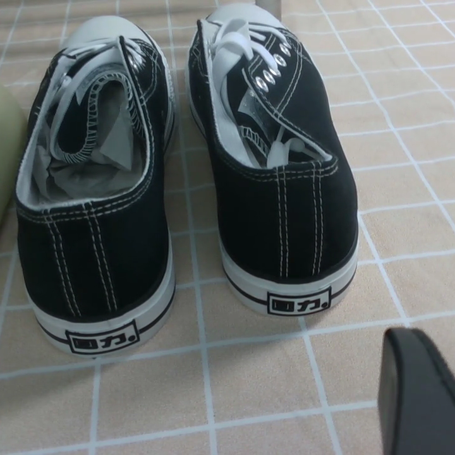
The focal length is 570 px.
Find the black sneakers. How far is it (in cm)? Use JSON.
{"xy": [96, 208], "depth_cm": 22.5}
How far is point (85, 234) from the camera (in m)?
0.23
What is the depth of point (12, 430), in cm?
24.3
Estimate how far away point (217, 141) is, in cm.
25.0
